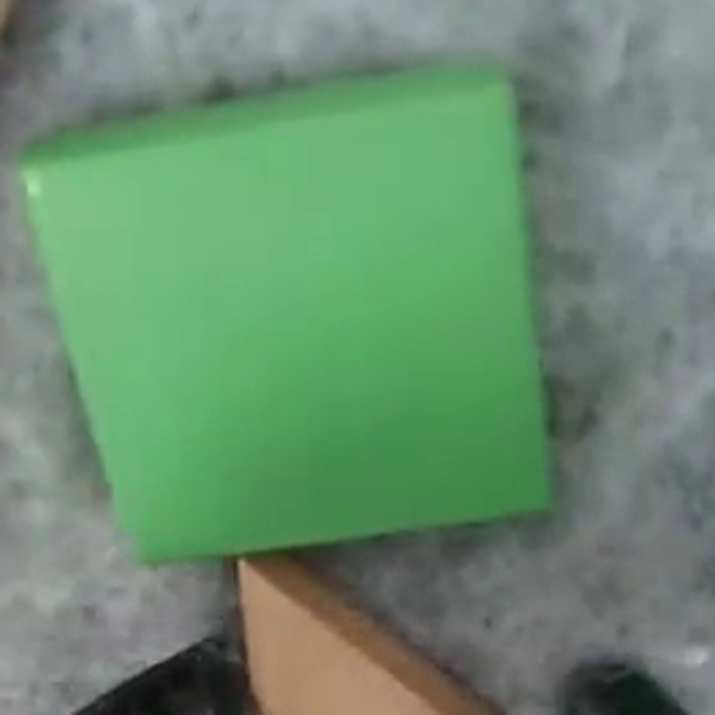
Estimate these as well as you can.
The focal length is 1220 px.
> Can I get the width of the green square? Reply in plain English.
The physical width of the green square comes out to 0.037m.
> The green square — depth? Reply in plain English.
In camera coordinates, the green square has a depth of 0.095m.
